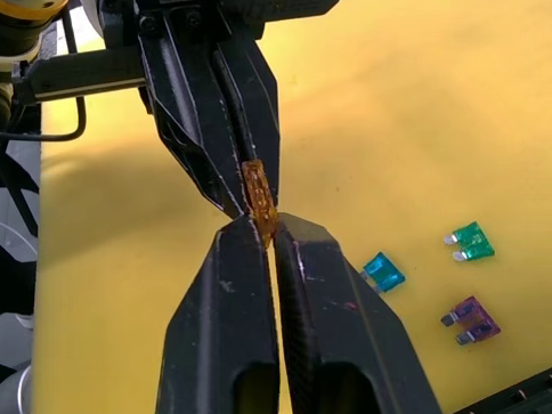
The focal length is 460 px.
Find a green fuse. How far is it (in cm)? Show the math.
Location: (470, 242)
Edges: (453, 253), (486, 237)
Size in the image = √((486 - 453)² + (253 - 237)²) = 37 px
True size ≈ 1.7 cm
Depth = focal length · true size / size in the image = 460 · 1.7 / 37 = 21.1 cm
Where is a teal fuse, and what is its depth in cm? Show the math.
Location: (382, 273)
Edges: (369, 262), (394, 287)
Size in the image = √((394 - 369)² + (287 - 262)²) = 35 px
True size ≈ 1.6 cm
Depth = focal length · true size / size in the image = 460 · 1.6 / 35 = 21.0 cm
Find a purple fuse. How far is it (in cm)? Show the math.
Location: (470, 318)
Edges: (456, 336), (487, 311)
Size in the image = √((487 - 456)² + (336 - 311)²) = 40 px
True size ≈ 1.7 cm
Depth = focal length · true size / size in the image = 460 · 1.7 / 40 = 19.6 cm
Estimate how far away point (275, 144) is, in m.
0.114
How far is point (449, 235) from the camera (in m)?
0.230
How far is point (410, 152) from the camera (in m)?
0.274
